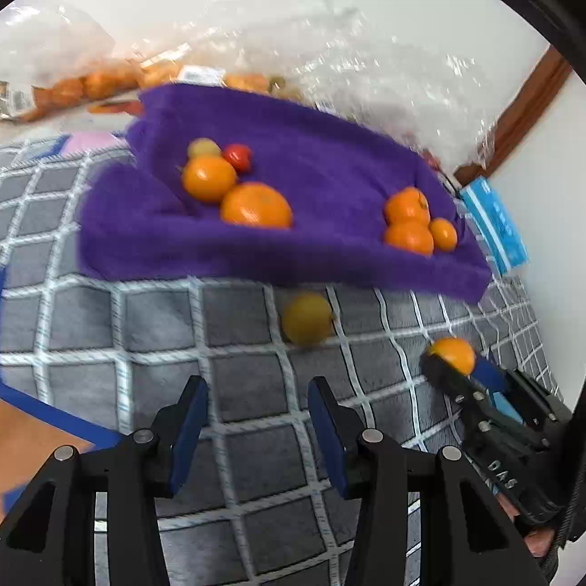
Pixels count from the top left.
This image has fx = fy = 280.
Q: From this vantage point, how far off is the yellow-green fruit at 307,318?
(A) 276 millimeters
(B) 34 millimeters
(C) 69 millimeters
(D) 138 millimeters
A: (D)
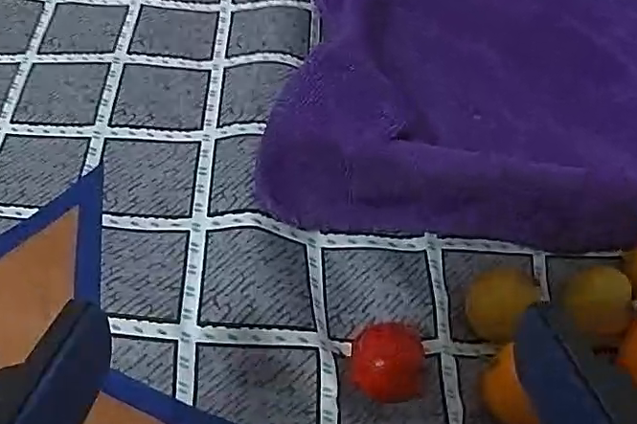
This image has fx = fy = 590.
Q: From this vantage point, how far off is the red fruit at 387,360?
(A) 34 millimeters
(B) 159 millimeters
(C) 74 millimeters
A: (B)
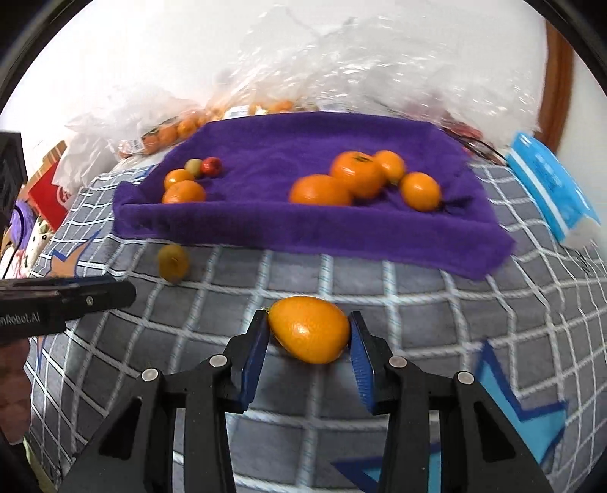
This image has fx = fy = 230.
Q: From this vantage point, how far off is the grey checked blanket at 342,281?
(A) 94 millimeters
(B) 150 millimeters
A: (B)
